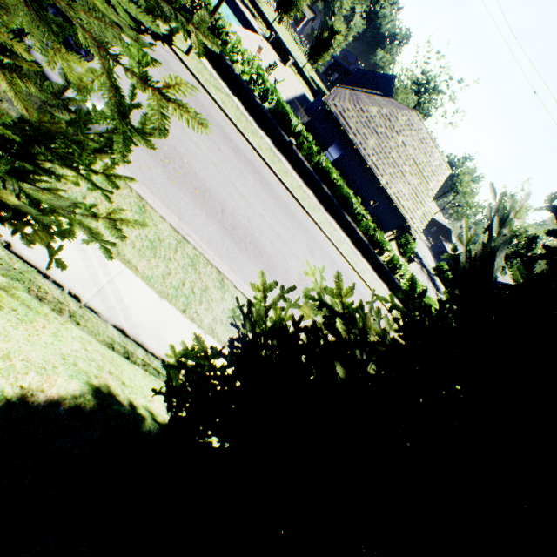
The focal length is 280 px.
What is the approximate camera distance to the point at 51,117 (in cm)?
263

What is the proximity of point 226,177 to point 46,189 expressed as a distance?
8.68 m

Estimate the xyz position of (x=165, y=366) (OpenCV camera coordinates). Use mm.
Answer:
(-887, 695, 2191)

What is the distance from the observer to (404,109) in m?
22.9

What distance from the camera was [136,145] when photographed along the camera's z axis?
3010mm

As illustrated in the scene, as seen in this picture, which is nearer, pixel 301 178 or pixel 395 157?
pixel 301 178

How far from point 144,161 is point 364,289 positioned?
13.5 metres

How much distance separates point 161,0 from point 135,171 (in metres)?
6.08

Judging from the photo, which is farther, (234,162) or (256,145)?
(256,145)

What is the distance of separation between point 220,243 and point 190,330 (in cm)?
332

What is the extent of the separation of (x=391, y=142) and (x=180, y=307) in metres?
20.5

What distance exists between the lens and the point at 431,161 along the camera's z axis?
22281 millimetres

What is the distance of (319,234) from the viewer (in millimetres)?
15758

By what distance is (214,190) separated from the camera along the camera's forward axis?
9766 mm

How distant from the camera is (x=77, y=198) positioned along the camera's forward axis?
5.66m

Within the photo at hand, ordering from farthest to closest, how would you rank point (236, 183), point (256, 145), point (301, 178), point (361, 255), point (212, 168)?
point (361, 255) > point (301, 178) > point (256, 145) > point (236, 183) > point (212, 168)

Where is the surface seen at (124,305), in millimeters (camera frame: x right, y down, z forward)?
(-2962, 526, 5340)

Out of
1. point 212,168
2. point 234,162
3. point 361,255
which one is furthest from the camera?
point 361,255

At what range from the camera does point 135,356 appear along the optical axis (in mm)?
5074

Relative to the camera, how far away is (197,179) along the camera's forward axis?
9.28m

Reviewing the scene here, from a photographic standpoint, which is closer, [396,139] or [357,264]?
[357,264]

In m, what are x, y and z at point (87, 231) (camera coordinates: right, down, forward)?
(-1.82, -0.44, 2.65)

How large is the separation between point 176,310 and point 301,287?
5.96m
